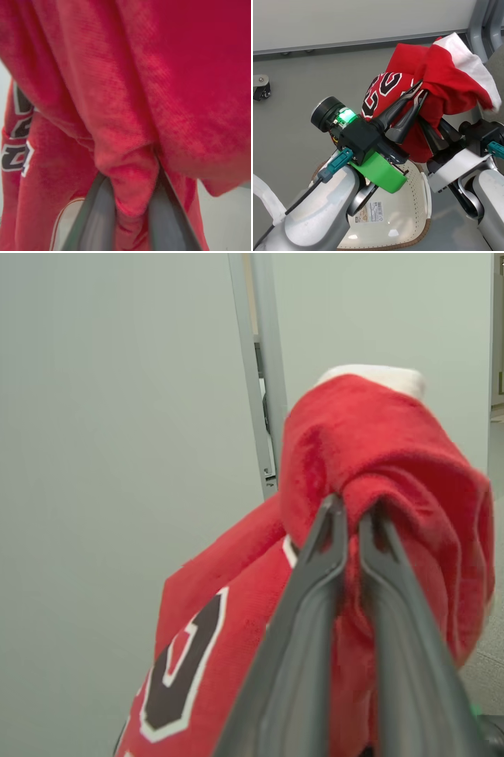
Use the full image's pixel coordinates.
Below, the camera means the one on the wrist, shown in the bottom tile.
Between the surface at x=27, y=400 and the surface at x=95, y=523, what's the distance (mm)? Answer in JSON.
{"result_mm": 177}
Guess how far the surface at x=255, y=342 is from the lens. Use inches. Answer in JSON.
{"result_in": 26.9}
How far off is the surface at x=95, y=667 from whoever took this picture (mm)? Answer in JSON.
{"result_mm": 619}
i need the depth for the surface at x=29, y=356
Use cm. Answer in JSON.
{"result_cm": 50.9}
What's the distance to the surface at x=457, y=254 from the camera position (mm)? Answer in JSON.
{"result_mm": 919}
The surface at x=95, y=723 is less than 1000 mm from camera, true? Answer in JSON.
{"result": true}
